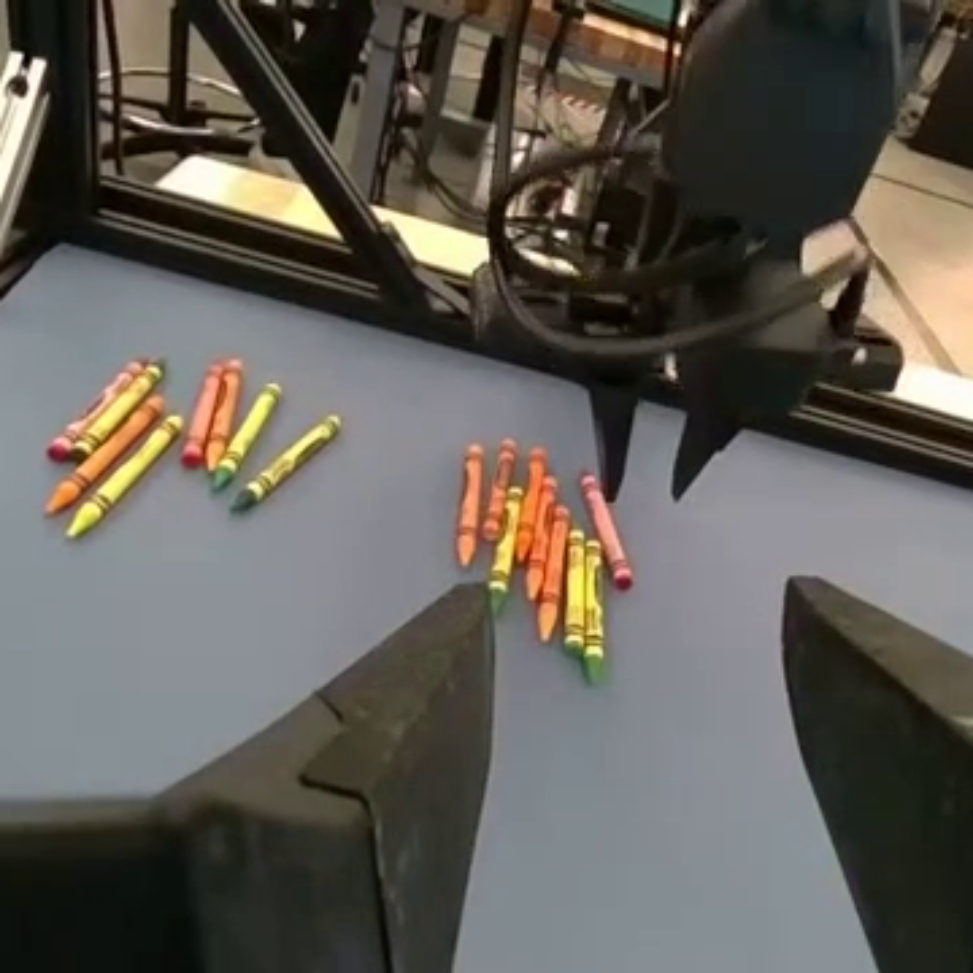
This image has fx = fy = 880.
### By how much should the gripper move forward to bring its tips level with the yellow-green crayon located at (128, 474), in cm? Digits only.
27

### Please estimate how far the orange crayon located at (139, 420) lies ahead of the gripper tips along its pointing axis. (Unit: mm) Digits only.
312

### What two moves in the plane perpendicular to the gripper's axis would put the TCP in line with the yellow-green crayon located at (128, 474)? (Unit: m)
0.20 left, 0.08 down

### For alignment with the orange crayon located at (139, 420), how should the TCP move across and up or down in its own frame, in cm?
21 left, 7 down

